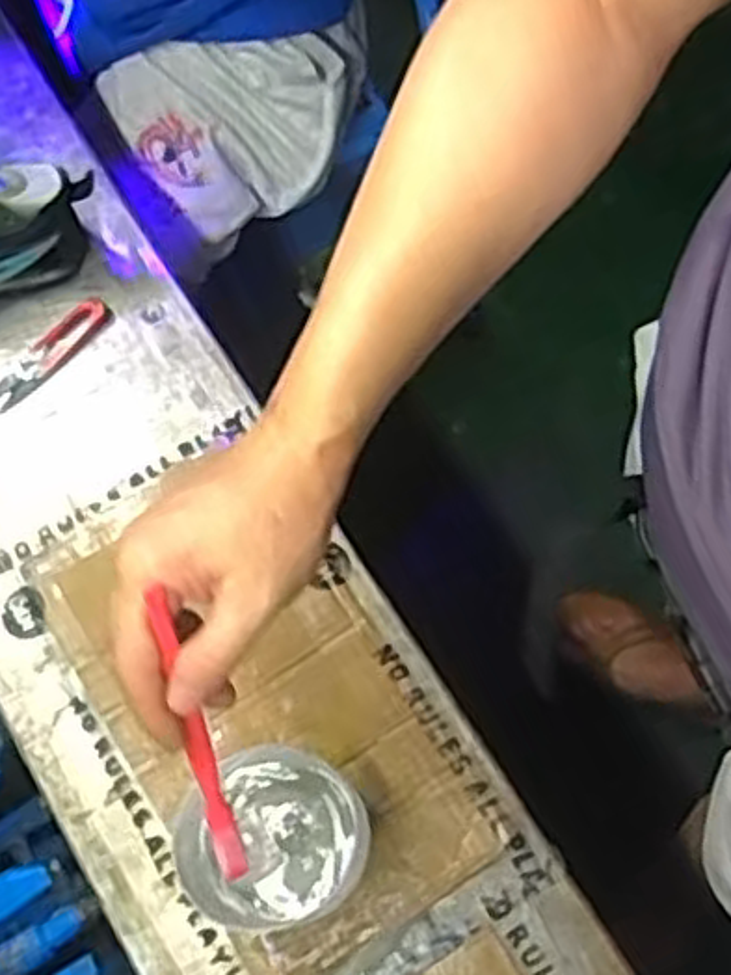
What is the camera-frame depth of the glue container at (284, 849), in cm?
62.9
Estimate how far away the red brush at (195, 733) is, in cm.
48.6
